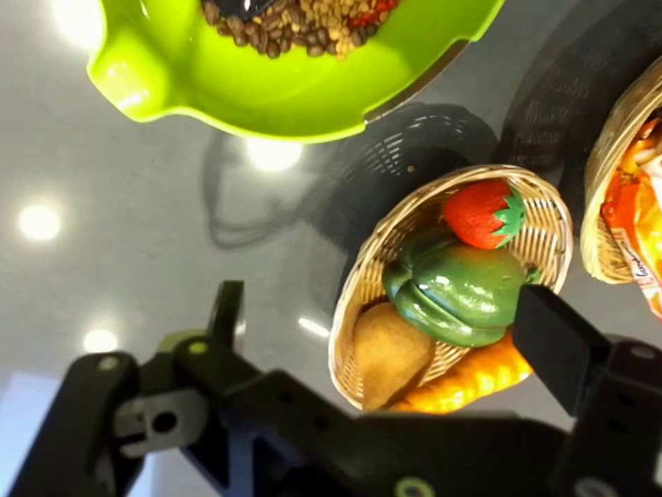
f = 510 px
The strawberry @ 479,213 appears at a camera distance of 33 cm.
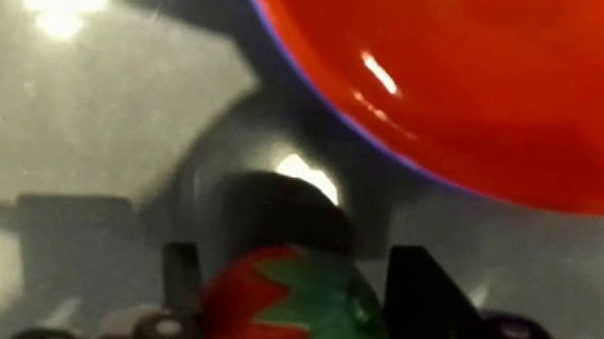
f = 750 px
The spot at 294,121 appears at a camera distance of 18 cm.
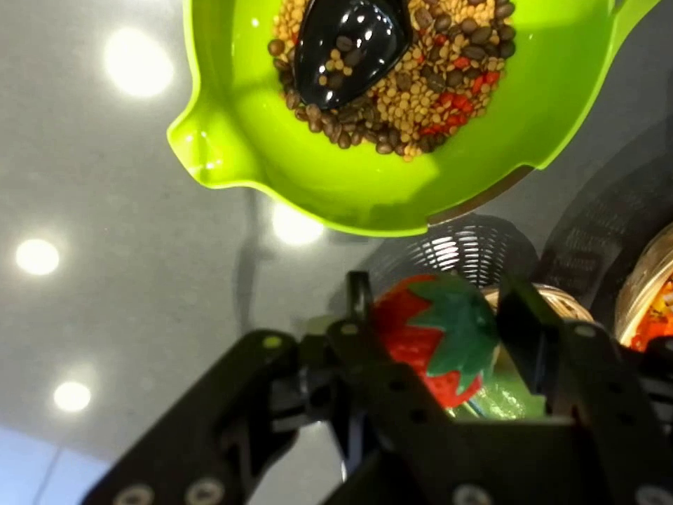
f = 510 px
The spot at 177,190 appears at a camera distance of 32 cm.
